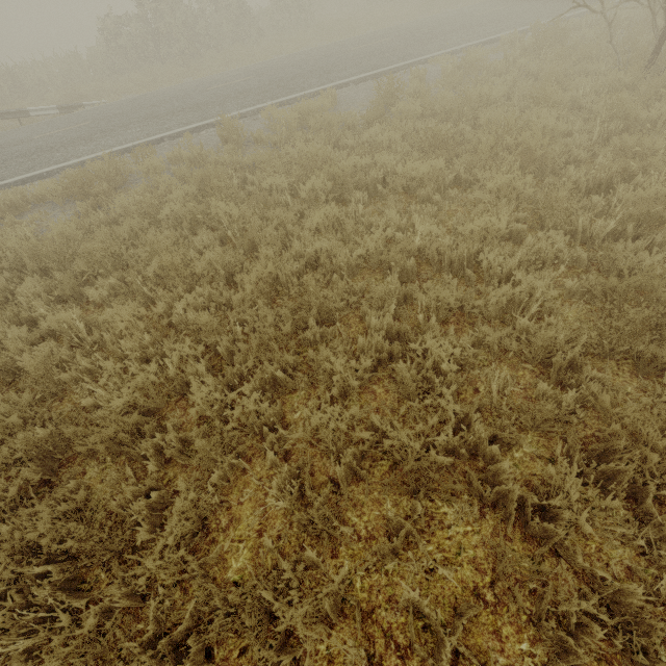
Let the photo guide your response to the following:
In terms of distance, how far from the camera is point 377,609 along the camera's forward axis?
221 cm

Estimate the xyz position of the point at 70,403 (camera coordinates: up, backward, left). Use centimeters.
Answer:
(-80, -378, 299)

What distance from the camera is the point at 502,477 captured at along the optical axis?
94.6 inches

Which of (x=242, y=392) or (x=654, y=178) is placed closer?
(x=242, y=392)

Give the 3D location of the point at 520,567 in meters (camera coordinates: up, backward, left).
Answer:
(-1.58, -2.24, -1.26)

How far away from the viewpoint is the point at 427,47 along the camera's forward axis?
11.6 metres

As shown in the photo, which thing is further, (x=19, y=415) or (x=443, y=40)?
(x=443, y=40)

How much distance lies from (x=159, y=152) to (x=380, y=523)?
10.2 m

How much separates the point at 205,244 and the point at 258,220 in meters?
0.90

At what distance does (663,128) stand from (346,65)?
9733mm

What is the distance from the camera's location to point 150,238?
4.73m

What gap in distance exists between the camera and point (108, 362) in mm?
3584

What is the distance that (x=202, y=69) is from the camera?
1633 centimetres

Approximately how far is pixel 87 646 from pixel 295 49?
71.7ft

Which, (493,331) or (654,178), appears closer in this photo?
(493,331)

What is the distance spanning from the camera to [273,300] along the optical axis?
4.46 m

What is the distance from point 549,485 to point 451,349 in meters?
1.26

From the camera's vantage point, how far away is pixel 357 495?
2688 millimetres

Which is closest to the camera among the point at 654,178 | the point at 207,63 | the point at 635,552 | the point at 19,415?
the point at 635,552

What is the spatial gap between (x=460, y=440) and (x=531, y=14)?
58.2 feet

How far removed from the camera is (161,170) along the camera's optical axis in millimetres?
6930

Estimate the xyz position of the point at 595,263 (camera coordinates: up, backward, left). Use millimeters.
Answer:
(836, -4023, -3175)

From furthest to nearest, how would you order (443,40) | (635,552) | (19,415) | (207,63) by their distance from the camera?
(207,63), (443,40), (19,415), (635,552)
